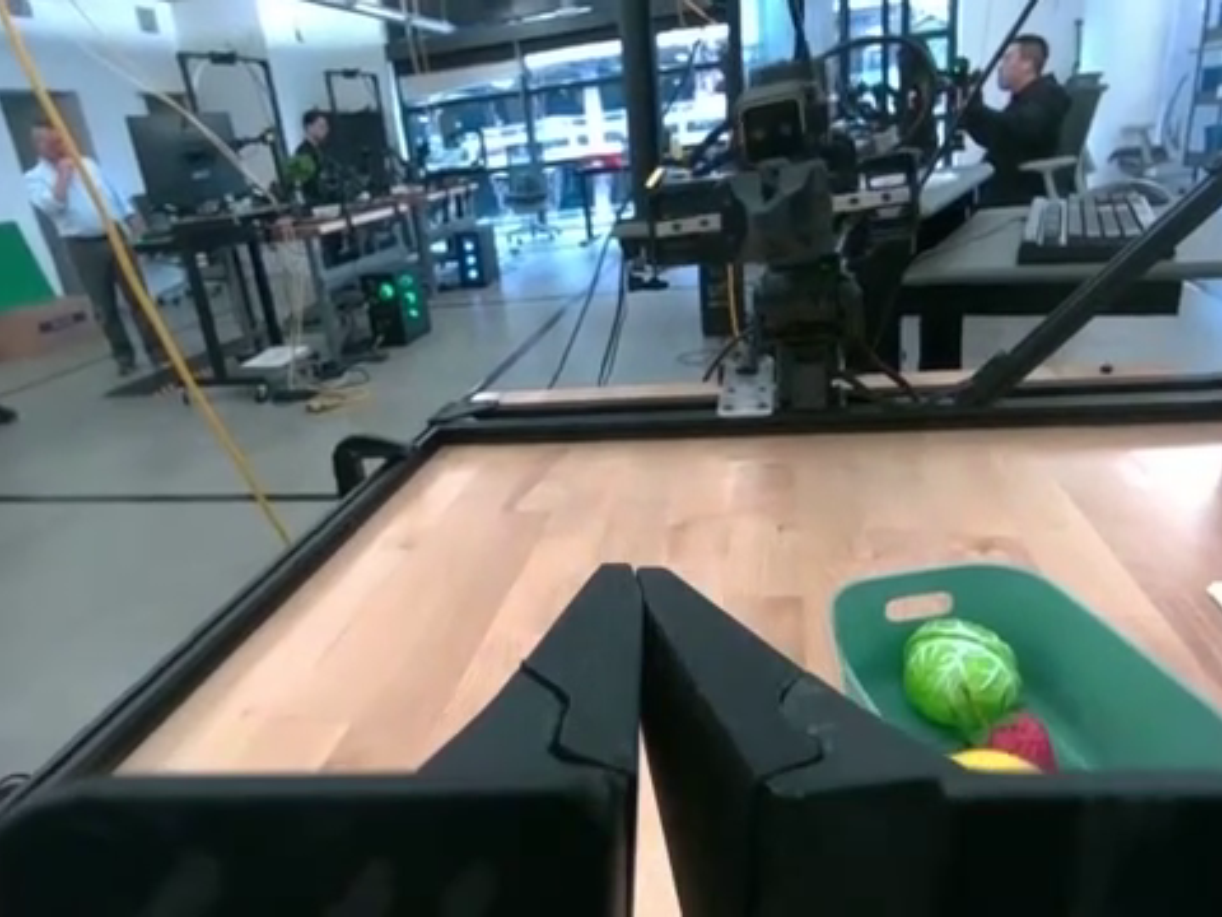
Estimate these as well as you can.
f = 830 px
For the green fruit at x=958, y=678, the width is 5.2 cm.
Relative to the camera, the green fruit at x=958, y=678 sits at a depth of 35.2 cm.
